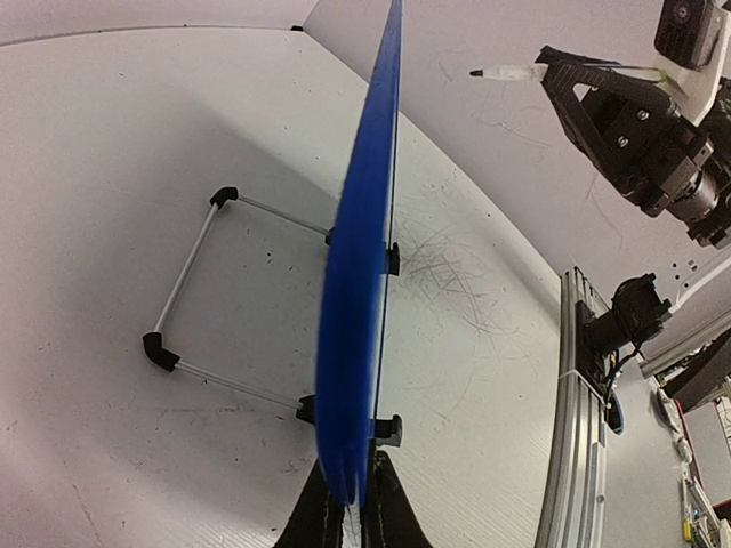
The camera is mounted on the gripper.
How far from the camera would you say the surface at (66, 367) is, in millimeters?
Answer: approx. 164 mm
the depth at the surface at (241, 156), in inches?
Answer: approx. 13.6 in
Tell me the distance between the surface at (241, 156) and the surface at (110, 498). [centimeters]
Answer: approx. 30.0 cm
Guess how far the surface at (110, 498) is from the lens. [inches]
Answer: approx. 5.5 in
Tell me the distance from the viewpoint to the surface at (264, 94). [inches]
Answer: approx. 17.4 in
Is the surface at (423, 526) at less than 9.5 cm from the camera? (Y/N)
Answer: N
